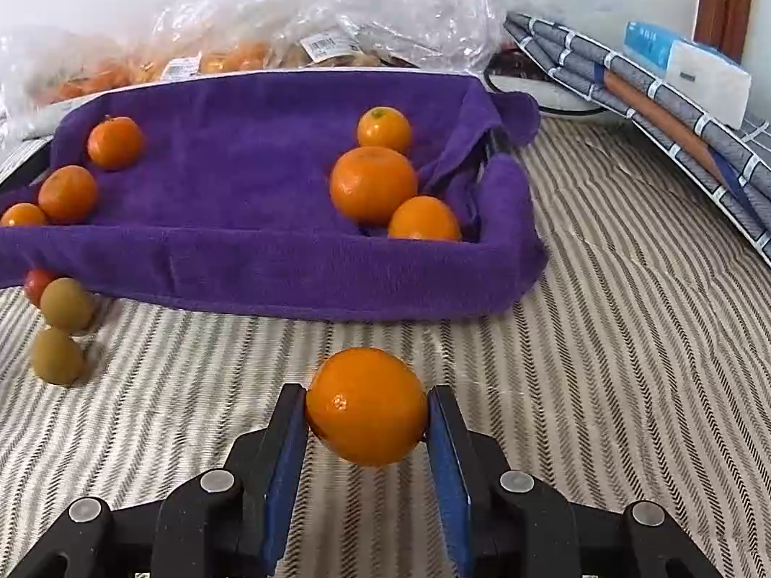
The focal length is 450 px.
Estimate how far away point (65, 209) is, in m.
0.223
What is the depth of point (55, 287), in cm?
16.9
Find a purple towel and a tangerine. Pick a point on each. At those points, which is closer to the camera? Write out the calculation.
Purple towel: pixel (276, 238), depth ~ 16.2 cm
Tangerine: pixel (364, 400), depth ~ 10.2 cm
Comparison: 10.2 < 16.2
Closer to the camera: tangerine
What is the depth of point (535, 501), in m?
0.068
